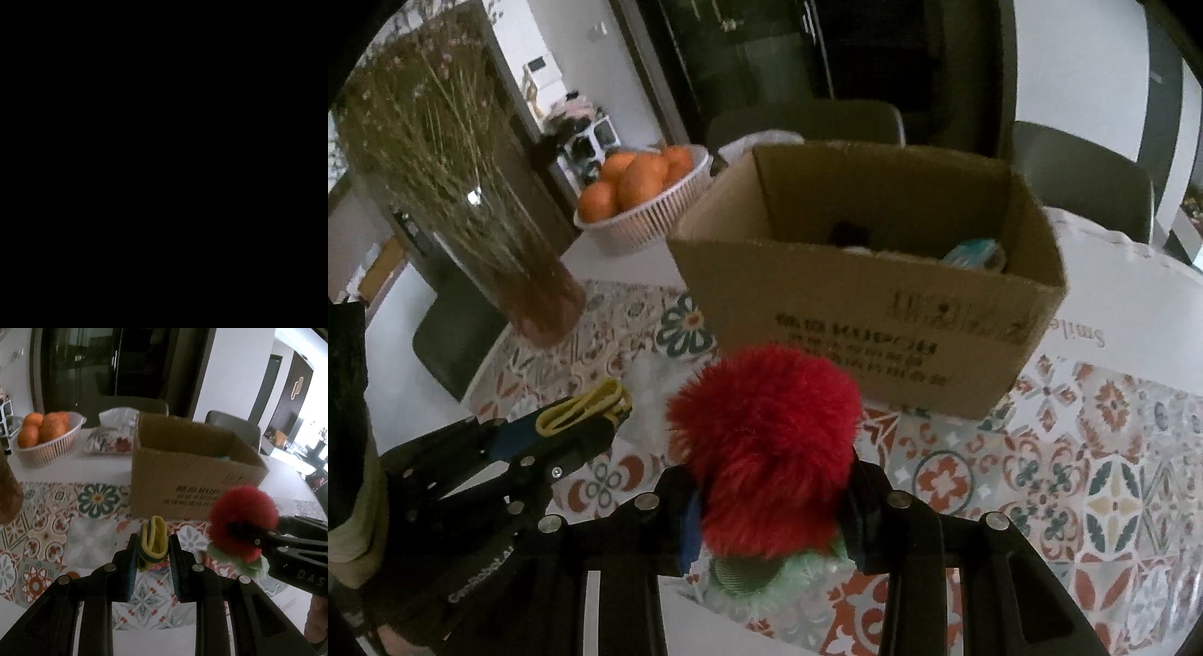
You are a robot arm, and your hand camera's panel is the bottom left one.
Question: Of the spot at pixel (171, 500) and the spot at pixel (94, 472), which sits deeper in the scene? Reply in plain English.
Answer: The spot at pixel (94, 472) is farther.

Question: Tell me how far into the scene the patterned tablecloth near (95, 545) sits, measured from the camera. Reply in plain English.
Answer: It's about 9.5 inches away.

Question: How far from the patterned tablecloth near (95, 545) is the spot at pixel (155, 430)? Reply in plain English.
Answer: ~10.1 inches

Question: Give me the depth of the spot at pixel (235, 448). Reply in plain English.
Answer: Its depth is about 13.2 inches.

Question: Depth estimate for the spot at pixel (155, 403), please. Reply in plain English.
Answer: That's 20.9 inches.

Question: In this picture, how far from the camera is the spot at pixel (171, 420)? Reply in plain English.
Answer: The camera is 11.8 inches from the spot at pixel (171, 420).

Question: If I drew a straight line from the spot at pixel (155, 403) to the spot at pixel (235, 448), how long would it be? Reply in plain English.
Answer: ~14.5 inches

